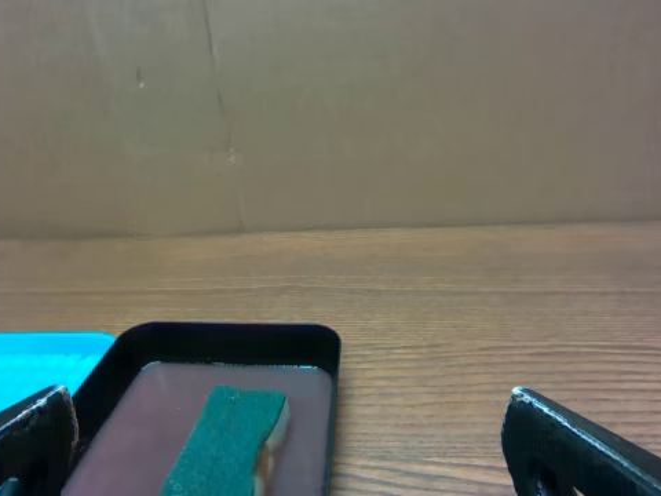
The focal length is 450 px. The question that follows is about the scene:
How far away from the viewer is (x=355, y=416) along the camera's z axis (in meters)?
0.329

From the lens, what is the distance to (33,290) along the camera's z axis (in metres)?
0.527

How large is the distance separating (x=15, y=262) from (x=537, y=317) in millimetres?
668

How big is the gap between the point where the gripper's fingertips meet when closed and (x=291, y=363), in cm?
28.6

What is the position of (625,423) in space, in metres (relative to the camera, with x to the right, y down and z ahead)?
(0.196, 0.117, 0.316)

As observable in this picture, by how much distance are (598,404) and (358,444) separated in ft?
0.567

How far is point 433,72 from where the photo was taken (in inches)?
21.08

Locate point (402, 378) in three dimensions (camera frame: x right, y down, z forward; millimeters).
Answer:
(57, 104, 363)

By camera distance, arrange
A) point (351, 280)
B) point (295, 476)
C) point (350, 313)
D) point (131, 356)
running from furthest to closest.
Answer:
point (351, 280) → point (350, 313) → point (131, 356) → point (295, 476)

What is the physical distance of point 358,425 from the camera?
12.63 inches

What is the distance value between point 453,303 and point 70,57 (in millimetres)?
554

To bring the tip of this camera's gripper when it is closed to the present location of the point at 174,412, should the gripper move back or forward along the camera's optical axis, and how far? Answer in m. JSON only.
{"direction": "forward", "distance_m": 0.236}

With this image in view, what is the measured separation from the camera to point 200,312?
0.462 meters

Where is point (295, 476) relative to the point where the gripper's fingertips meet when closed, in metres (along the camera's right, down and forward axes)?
(-0.013, 0.110, 0.187)

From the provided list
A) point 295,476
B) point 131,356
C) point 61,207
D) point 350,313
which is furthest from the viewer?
point 61,207

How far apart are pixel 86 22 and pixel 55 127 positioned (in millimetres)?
156

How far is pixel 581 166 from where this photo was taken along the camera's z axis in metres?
0.581

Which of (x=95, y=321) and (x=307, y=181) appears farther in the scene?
(x=307, y=181)

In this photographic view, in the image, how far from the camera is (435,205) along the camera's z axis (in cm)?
61.8

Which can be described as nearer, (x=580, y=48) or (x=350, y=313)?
(x=350, y=313)

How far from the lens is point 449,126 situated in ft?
1.854

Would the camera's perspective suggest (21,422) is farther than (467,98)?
No

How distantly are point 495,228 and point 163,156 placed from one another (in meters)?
0.459

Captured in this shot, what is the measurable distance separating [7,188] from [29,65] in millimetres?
209

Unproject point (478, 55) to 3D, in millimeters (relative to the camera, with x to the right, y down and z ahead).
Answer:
(167, -219, 524)

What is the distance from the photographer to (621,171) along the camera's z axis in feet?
1.908

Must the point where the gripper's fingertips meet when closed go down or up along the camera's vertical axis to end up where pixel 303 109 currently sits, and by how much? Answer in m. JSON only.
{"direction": "up", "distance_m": 0.209}
